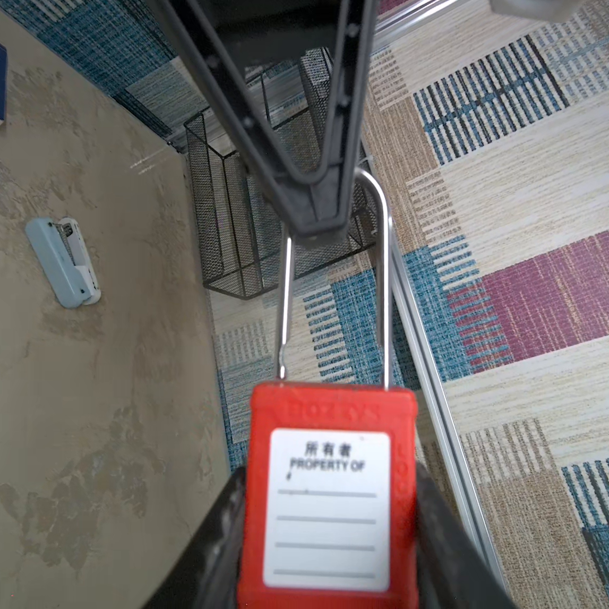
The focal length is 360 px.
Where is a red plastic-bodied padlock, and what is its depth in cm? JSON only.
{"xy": [328, 550], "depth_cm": 7.5}
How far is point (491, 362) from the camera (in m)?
0.55
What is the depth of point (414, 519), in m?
0.08
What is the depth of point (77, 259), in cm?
45.2
